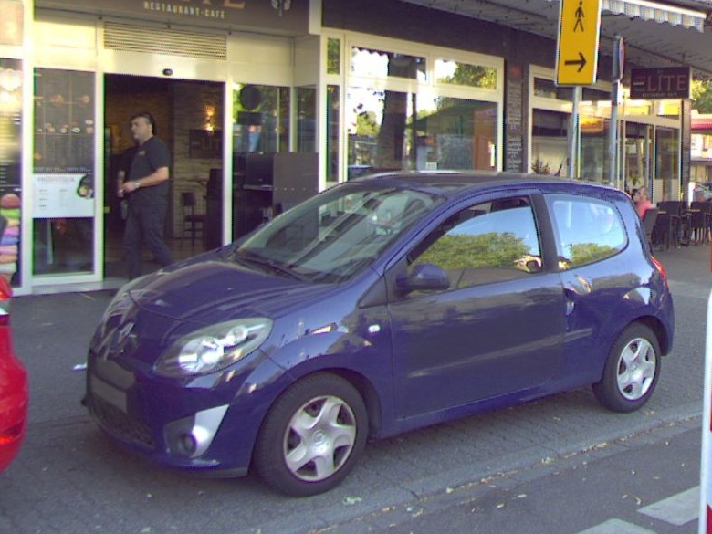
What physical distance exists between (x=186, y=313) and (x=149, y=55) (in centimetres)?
671

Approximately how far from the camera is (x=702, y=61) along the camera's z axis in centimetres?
1788

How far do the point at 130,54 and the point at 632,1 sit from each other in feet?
19.5

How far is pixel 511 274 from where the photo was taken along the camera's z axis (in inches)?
197

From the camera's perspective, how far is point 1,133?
30.1 ft

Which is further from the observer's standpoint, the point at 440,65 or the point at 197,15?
the point at 440,65

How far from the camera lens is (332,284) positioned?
4453 mm

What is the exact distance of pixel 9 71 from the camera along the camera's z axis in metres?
9.18

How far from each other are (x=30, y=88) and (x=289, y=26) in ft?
9.18

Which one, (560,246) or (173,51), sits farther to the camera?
(173,51)

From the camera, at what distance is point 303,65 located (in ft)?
36.9

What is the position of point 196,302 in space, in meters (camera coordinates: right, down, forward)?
(-0.74, 0.16, 4.57)

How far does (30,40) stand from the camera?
9254 mm

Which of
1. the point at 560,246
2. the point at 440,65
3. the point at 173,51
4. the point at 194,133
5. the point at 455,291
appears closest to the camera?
the point at 455,291

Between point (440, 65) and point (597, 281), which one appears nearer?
point (597, 281)

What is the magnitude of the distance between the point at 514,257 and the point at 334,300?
150cm

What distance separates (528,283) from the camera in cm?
508

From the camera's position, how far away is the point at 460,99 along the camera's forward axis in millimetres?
13094

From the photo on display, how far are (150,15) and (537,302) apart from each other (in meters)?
6.94

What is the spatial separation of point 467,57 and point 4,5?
19.9 ft

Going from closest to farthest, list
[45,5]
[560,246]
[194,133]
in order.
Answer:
1. [560,246]
2. [45,5]
3. [194,133]

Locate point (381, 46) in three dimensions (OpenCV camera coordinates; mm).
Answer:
(329, -2693, 11446)

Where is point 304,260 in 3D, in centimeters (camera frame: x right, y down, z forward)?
(-25, -4, 489)
